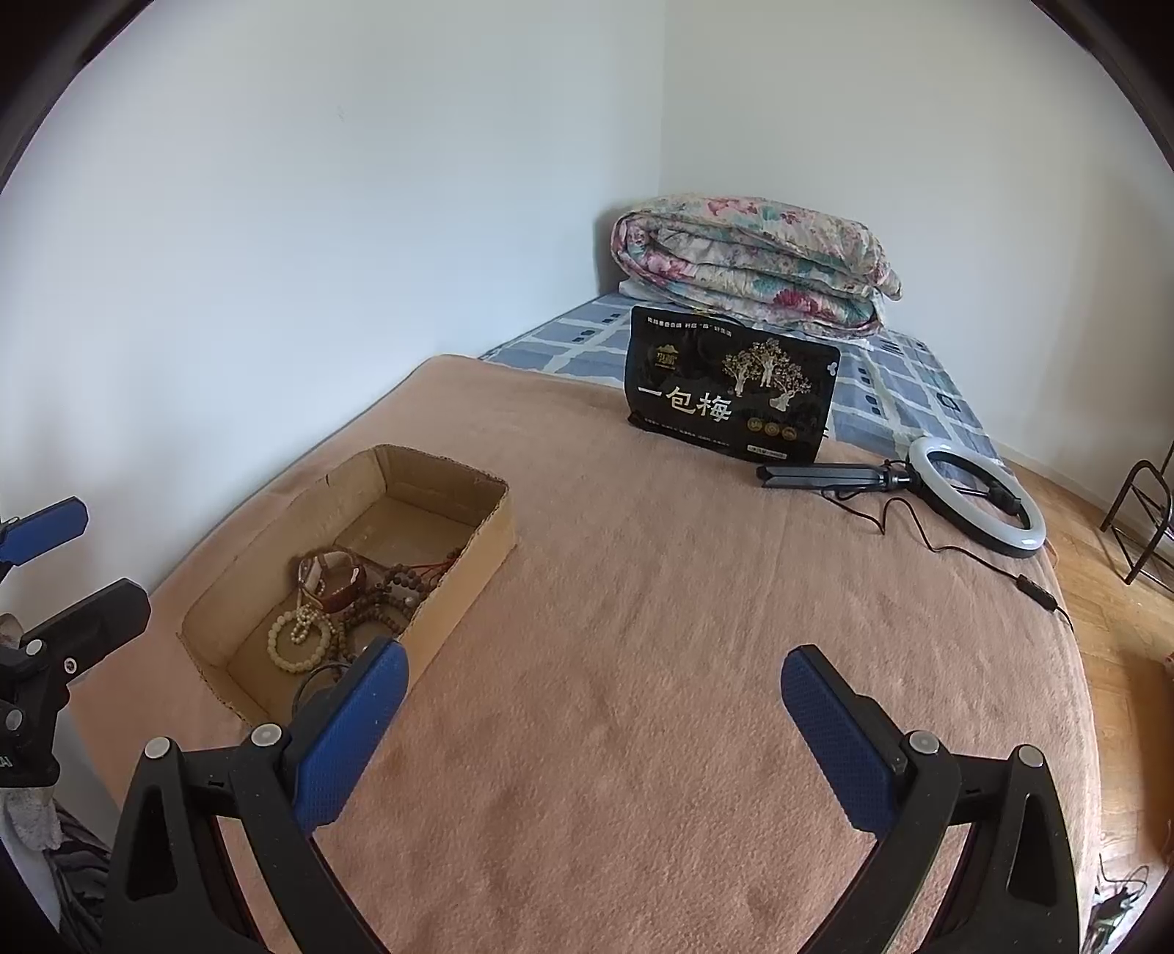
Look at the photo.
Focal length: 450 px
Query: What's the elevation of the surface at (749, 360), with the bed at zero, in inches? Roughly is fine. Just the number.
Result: 5
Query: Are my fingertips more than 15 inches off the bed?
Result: No.
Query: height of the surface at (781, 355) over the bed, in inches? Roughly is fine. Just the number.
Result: 5
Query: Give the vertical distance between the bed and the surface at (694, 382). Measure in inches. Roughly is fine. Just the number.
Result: 3
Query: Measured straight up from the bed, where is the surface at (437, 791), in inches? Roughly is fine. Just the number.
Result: 0
